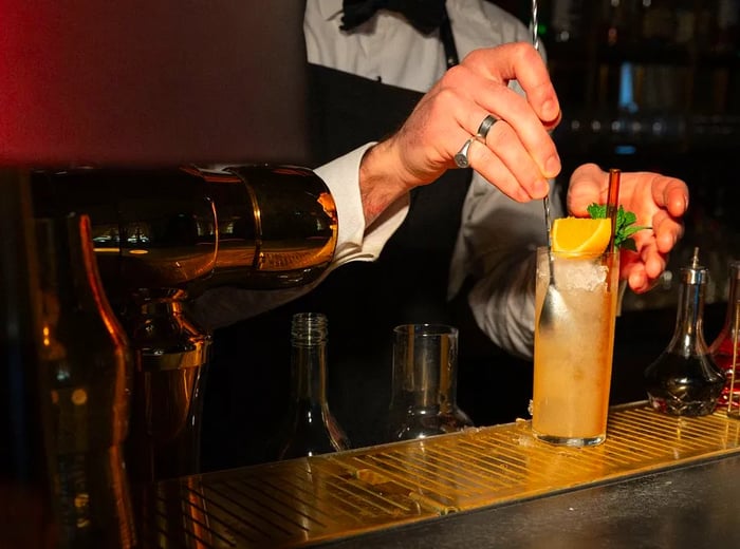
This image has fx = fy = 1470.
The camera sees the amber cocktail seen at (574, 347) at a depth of 103.7 centimeters.
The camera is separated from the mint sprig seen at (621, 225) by 104.6 centimeters.
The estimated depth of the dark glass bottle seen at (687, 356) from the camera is 110.6 centimeters.
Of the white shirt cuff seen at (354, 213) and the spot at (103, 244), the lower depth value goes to the spot at (103, 244).
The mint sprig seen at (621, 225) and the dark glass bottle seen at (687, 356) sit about 12.8 centimeters from each other.
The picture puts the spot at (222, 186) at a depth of 96.7 centimeters.
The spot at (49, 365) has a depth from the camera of 75.2 centimeters.
